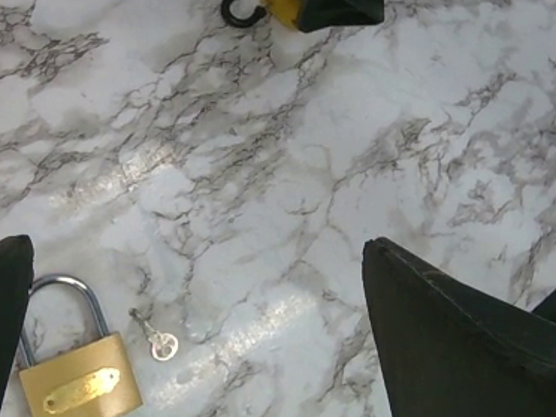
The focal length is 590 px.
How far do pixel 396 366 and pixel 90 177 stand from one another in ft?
1.041

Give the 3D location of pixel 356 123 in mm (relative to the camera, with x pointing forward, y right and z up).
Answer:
(520, 68, 75)

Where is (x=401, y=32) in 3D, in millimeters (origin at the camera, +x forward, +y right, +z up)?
(565, 117, 169)

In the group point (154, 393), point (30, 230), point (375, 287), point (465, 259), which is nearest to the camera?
point (375, 287)

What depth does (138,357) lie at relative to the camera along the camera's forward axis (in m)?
0.395

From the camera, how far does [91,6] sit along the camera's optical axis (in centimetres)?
41.8

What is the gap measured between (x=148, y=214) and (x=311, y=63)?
201 mm

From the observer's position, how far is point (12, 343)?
0.133 meters

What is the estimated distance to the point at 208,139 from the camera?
447 millimetres

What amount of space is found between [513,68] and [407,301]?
1.928 feet

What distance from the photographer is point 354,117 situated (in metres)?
0.521

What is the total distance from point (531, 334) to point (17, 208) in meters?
0.350

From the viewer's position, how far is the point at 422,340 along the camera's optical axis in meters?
0.111

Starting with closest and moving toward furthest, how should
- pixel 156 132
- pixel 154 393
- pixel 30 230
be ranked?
pixel 30 230 < pixel 154 393 < pixel 156 132

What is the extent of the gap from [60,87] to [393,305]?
13.34 inches

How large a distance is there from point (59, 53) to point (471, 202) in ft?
1.289

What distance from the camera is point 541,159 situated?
63.1cm

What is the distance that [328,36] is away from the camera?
0.522m

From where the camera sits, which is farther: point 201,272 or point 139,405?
point 201,272

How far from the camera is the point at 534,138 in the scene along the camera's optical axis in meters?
0.632

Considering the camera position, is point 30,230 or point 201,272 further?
point 201,272

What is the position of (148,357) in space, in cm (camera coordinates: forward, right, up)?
(39.9, -8.9, -10.2)

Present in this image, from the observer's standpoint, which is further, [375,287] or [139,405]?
[139,405]
